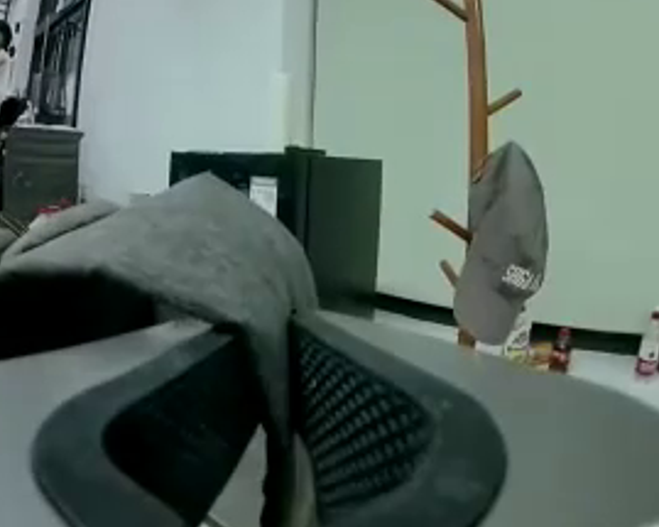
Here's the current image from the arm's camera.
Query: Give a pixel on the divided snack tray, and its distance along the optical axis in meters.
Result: I don't see the divided snack tray anywhere in the frame.
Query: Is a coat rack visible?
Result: yep
